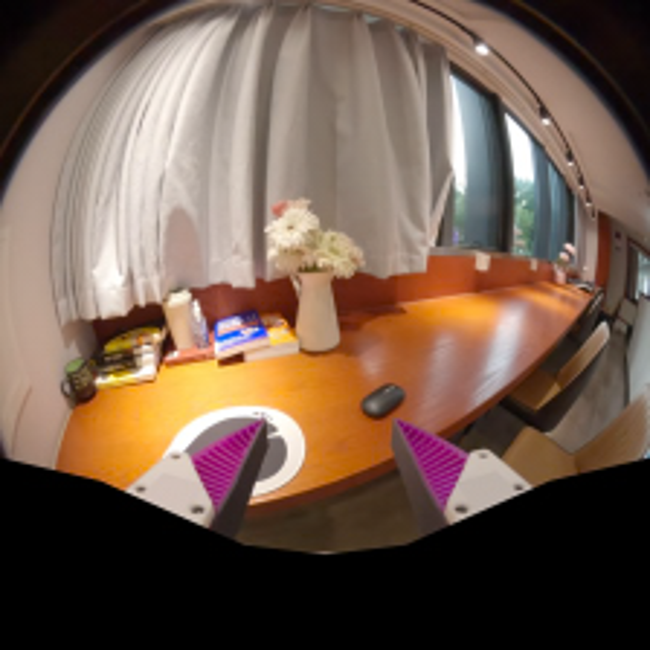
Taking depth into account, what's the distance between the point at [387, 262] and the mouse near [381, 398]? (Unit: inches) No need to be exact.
Somewhere around 17 in.

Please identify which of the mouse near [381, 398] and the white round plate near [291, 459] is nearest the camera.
That would be the white round plate.

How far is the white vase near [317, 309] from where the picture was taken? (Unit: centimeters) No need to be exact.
Looks like 66 cm.

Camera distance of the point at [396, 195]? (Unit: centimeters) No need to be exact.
70 cm.

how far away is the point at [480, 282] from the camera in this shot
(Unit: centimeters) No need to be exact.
Maybe 122 cm.

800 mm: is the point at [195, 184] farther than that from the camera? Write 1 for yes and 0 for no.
0

